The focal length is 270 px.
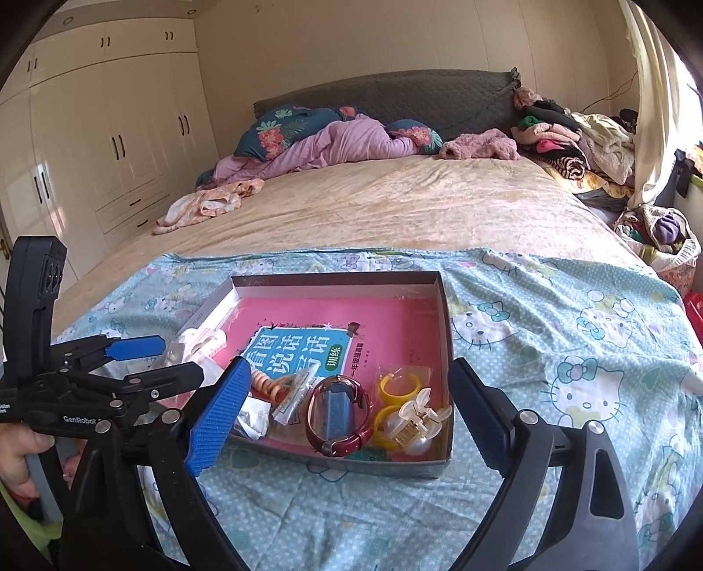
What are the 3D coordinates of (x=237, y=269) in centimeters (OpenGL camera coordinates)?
(-21.4, 3.7, -48.1)

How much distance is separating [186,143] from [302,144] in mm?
1660

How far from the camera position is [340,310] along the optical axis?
1.083 feet

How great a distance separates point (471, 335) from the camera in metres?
0.259

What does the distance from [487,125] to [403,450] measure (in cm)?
196.6

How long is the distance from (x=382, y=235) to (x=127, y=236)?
7.321 ft

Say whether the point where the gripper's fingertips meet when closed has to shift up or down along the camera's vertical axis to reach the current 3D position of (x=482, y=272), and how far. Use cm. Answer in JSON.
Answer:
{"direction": "up", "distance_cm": 5.9}

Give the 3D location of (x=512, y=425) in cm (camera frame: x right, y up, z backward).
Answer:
(5.0, -4.3, -6.5)

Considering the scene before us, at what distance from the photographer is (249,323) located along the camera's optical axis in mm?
334

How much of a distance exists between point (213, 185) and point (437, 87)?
5.220 ft

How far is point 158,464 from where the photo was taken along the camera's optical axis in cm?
4.7

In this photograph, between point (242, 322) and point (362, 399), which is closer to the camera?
point (362, 399)

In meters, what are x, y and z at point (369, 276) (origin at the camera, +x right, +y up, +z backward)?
(0.024, 0.015, -0.332)

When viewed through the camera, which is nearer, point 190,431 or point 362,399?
point 190,431

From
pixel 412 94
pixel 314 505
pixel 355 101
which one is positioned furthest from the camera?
pixel 355 101

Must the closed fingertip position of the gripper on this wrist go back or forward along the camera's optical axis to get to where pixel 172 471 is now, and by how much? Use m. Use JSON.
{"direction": "back", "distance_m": 0.083}

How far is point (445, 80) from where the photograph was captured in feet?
4.500

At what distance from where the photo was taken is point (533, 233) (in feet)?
1.430

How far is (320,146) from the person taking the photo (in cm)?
132.1

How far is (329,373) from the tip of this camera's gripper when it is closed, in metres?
0.130

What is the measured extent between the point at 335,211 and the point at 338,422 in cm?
56.0

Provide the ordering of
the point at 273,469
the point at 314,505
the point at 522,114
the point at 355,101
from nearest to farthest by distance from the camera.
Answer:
the point at 314,505, the point at 273,469, the point at 522,114, the point at 355,101

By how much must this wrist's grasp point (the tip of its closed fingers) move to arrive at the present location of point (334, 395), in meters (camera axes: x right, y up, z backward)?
(-0.013, -0.045, -0.064)

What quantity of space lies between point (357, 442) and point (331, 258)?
322 mm

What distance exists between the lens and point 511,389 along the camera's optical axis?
0.192 meters

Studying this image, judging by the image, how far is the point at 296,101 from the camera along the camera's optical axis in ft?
5.895

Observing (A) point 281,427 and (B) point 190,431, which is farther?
(A) point 281,427
